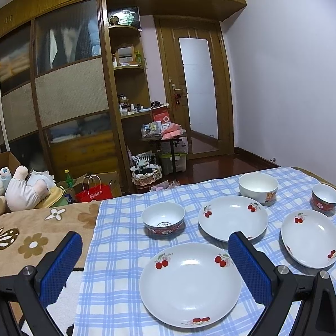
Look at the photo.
With the gripper opened to 200 millimeters, will the small red-patterned bowl @ column 164, row 219 fit between the fingers?
(1) Yes (2) No
Answer: (1) Yes
How distant is the cluttered small table @ column 166, row 138 from the small red-patterned bowl @ column 164, row 219?
(1) 936 millimeters (2) 224 millimeters (3) 458 millimeters (4) 1914 millimeters
Answer: (1) 936 millimeters
The blue checked cloth @ column 116, row 253 to the wardrobe @ column 68, row 93, how far?
(1) 358 millimeters (2) 1387 millimeters (3) 2733 millimeters (4) 704 millimeters
Answer: (2) 1387 millimeters
